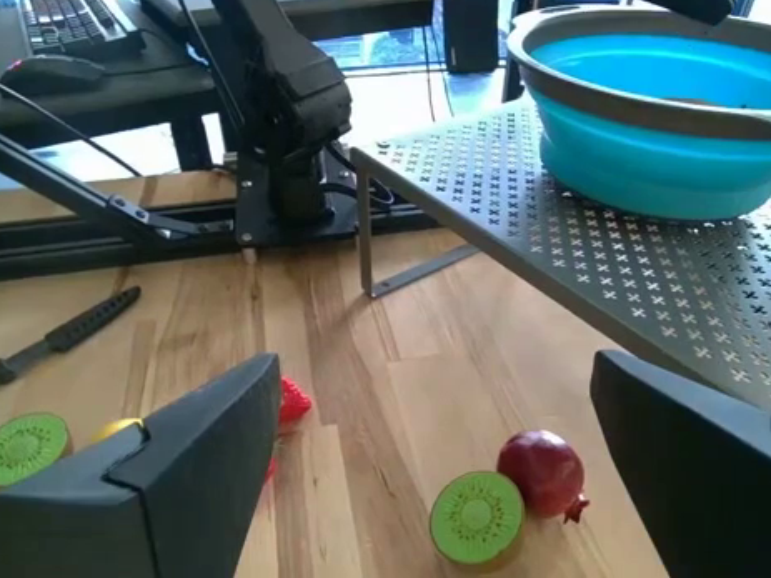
### If this photo were flipped vertically, would the dark maroon pomegranate appear on the right or left side of the gripper?
[A] left
[B] right
B

### Would a leftward sideways sweep of the gripper, in the camera's view, be the direction that could clip the dark maroon pomegranate?
[A] yes
[B] no
B

